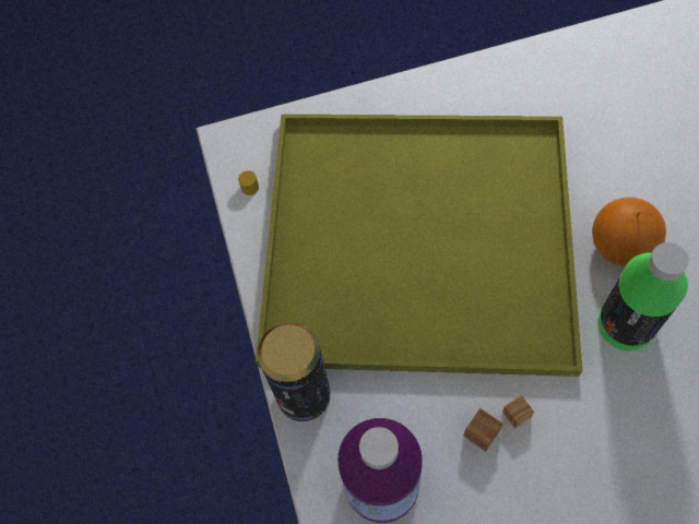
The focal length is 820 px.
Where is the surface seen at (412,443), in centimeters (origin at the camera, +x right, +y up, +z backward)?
(5.1, -14.9, -67.5)

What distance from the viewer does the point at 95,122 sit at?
1869mm

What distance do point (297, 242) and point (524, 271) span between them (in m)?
0.242

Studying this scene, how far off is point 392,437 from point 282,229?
1.064 ft

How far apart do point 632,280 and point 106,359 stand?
3.806 ft

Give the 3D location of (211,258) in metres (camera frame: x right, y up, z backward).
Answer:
(-0.285, 0.008, -1.701)

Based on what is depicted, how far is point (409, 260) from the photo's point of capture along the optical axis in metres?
0.870

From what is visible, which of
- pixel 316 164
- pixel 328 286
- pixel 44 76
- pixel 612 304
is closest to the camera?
pixel 612 304

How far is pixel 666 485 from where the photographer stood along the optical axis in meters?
0.759

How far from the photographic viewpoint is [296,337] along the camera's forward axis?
27.48 inches

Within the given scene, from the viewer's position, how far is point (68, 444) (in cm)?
154.3

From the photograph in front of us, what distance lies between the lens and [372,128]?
947 millimetres

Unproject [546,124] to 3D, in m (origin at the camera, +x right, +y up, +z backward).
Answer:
(0.223, 0.155, -0.931)

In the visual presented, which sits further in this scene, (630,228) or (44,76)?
(44,76)

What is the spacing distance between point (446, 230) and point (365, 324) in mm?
138

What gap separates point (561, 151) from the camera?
903 millimetres

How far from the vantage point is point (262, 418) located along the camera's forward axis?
1546 millimetres

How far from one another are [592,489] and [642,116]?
430 mm

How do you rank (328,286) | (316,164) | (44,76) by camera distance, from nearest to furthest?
(328,286) → (316,164) → (44,76)

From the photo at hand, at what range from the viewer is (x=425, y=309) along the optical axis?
845mm

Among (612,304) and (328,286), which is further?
(328,286)

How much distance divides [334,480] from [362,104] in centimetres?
43.6
